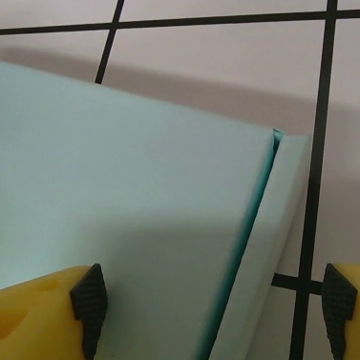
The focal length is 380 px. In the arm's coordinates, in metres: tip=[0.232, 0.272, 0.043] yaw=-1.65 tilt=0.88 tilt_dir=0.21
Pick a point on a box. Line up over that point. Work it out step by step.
Box: pixel (90, 171)
Where the gripper would land: (212, 285)
Offset right in the image ≈ -0.034 m
Offset up in the image ≈ 0.031 m
Image right, in the arm's axes = (cos(yaw), sin(yaw)) = (cos(-1.65), sin(-1.65)) = (-0.079, -0.997)
Image up, in the arm's axes = (-sin(yaw), cos(yaw)) = (0.997, -0.079)
Move = offset right * image right + offset up * image up = -0.034 * (-0.079, -0.997) + 0.031 * (0.997, -0.079) = (0.034, 0.031) m
New position = tip + move = (0.232, 0.272) + (0.034, 0.031) = (0.266, 0.303) m
Distance to move = sqrt(0.034^2 + 0.031^2) = 0.046 m
Lined up already (within 0.02 m)? 0.046 >= 0.02, so no
